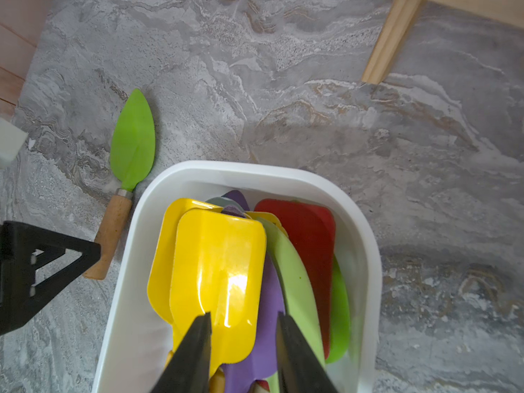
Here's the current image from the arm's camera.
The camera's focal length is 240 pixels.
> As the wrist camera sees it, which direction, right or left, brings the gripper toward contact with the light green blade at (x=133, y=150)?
left
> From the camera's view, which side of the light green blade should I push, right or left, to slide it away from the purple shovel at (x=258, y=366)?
right
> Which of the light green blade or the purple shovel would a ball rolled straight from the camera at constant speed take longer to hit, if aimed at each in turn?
the light green blade
